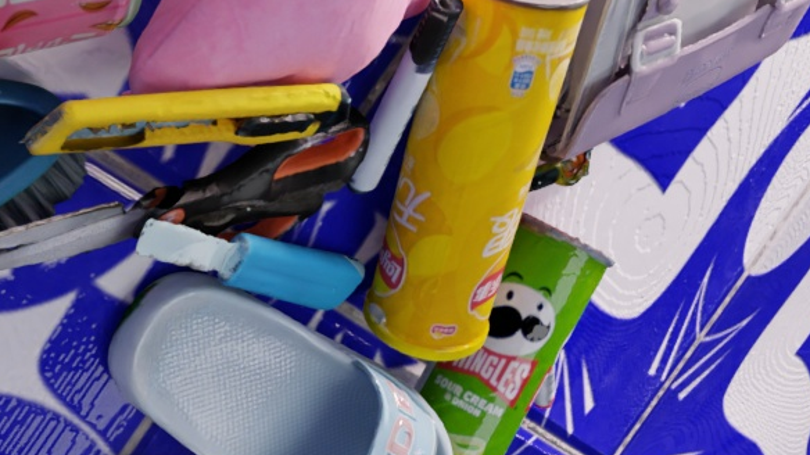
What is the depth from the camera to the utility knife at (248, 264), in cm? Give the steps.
Opposite edges: (137, 239), (355, 288)
Actual size across the line of sight ≈ 10.7 cm
Size in the image = √((355 − 137)² + (288 − 239)²) = 223 px
Focal length ≈ 1270 px
Distance from the camera = focal length × actual size ÷ size in the image = 1270 × 10.7 ÷ 223 = 60.9 cm
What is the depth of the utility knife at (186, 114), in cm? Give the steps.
Opposite edges: (36, 125), (349, 110)
Actual size across the line of sight ≈ 12.6 cm
Size in the image = √((349 − 36)² + (125 − 110)²) = 313 px
Distance from the camera = focal length × actual size ÷ size in the image = 1270 × 12.6 ÷ 313 = 51.1 cm
